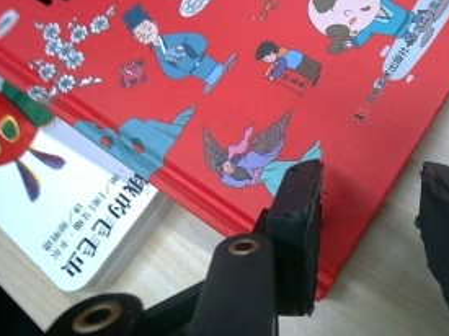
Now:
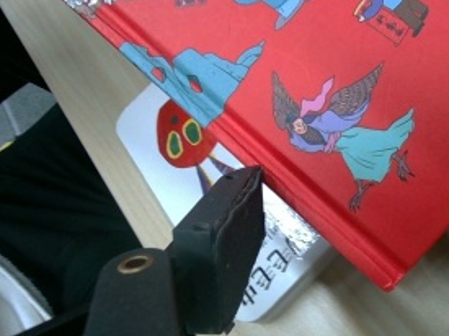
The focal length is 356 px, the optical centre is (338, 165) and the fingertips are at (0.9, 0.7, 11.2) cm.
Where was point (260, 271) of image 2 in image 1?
[86, 241]
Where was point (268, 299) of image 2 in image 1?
[94, 265]
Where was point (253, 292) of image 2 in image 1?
[80, 262]
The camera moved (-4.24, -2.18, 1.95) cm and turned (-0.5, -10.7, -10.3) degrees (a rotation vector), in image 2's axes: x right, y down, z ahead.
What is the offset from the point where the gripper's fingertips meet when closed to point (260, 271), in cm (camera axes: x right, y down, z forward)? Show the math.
Match in image 1: (86, 241)
Lens distortion: small
With the camera's turn undone = (86, 241) rotated by (0.5, 10.7, 10.3) degrees = (167, 194)
Disparity in x = 167 − 260 = -93 px
Pixels from centre = 167 − 338 = -171 px
Depth = (focal length × move right − pixels from centre × move ahead) / disparity = (356 × (-4.24) − (-171) × 1.95) / (-93) = (-1509.44 − (-333.45)) / (-93) = -1175.99 / (-93) = 12.6 cm
Right of the camera = (x − centre x) × depth / focal length = (260 − 338) × 12.6 / 356 = -2.8 cm
Down from the camera = (y − centre y) × depth / focal length = (271 − 165) × 12.6 / 356 = 3.8 cm
From the fingertips = (right, down, depth) − fingertips = (-2.8, 3.8, 12.6) − (0.9, 0.7, 11.2) = (-3.7, 3.1, 1.4) cm
Between the fingers? no
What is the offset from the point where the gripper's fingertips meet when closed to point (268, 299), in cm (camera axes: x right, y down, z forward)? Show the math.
Match in image 1: (94, 265)
Lens distortion: small
With the camera's turn undone = (94, 265) rotated by (0.5, 10.7, 10.3) degrees = (170, 217)
Disparity in x = 170 − 268 = -98 px
Pixels from centre = 170 − 338 = -168 px
Depth = (focal length × move right − pixels from centre × move ahead) / disparity = (356 × (-4.24) − (-168) × 1.95) / (-98) = (-1509.44 − (-327.6)) / (-98) = -1181.84 / (-98) = 12.1 cm
Right of the camera = (x − centre x) × depth / focal length = (268 − 338) × 12.1 / 356 = -2.4 cm
Down from the camera = (y − centre y) × depth / focal length = (299 − 165) × 12.1 / 356 = 4.6 cm
From the fingertips = (right, down, depth) − fingertips = (-2.4, 4.6, 12.1) − (0.9, 0.7, 11.2) = (-3.3, 3.9, 0.9) cm
Between the fingers? no
